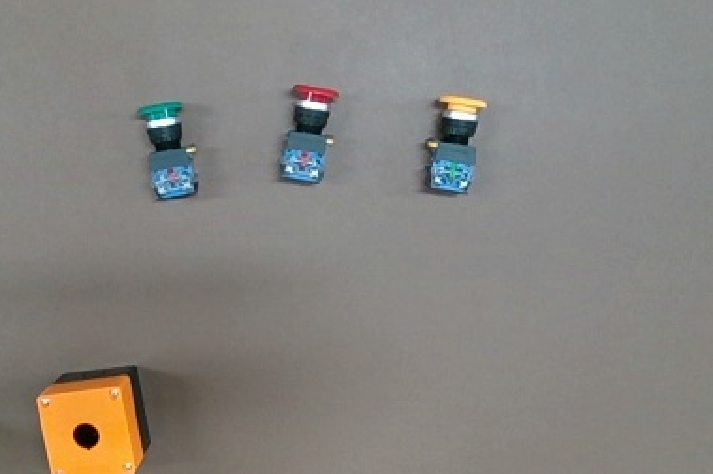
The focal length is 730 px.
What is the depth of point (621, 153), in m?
0.624
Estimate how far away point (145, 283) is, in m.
0.650
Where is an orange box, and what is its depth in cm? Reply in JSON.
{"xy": [93, 414], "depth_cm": 60.6}
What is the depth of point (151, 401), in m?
0.668
